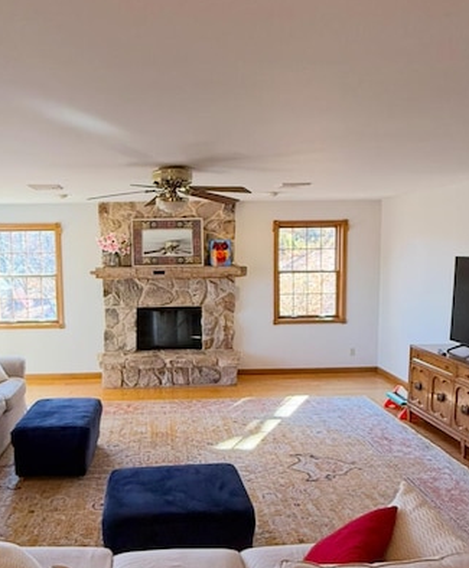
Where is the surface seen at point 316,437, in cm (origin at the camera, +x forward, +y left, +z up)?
(483, -73, -142)

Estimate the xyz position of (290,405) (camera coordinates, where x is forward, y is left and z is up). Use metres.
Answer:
(5.81, -0.59, -1.36)

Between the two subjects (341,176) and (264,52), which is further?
(341,176)

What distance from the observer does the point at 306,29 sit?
1.65 m

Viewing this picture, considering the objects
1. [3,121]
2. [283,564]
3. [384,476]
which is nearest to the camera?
[283,564]

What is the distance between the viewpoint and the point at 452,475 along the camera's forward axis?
13.5 ft

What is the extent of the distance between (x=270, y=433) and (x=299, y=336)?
257 centimetres

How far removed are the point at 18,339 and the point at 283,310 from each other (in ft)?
12.2

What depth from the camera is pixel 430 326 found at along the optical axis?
238 inches

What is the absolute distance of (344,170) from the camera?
455 centimetres

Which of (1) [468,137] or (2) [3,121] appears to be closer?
(2) [3,121]

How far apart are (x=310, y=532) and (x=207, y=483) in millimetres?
764

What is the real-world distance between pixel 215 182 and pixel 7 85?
302 cm

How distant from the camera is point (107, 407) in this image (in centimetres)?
574

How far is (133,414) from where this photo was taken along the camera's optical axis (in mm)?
5446

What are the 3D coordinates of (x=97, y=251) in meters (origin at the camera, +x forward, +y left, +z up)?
(6.96, 1.89, 0.43)

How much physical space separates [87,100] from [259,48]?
2.82ft

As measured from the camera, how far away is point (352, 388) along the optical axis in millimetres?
6674

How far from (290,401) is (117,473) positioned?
124 inches

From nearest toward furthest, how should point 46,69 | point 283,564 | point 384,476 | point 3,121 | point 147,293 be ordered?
point 283,564
point 46,69
point 3,121
point 384,476
point 147,293

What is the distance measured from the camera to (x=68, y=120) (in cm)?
254

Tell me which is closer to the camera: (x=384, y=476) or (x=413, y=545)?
(x=413, y=545)

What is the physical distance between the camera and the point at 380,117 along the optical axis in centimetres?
277
